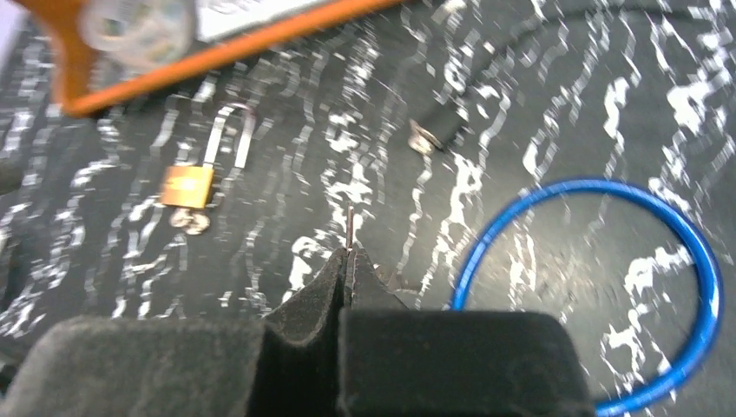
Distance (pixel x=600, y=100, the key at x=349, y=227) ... 10 inches.
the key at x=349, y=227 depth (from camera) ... 14 inches.
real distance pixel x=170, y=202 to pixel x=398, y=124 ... 10 inches.
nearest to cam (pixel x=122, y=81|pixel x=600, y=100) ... Pixel x=600, y=100.
